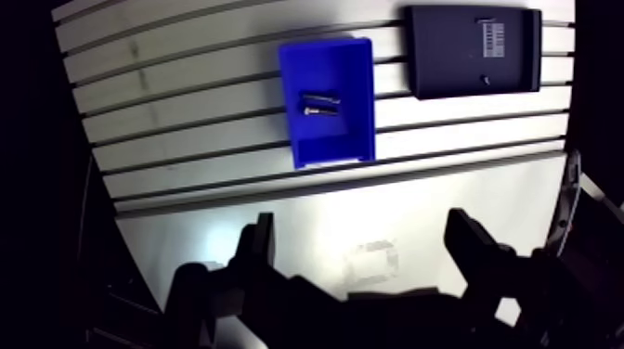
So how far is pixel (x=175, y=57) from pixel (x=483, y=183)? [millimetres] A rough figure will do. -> 505
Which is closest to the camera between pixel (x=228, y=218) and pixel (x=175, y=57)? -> pixel (x=175, y=57)
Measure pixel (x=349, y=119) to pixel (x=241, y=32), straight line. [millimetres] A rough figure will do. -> 185
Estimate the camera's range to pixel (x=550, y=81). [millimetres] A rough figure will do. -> 455
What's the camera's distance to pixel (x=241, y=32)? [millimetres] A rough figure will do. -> 424
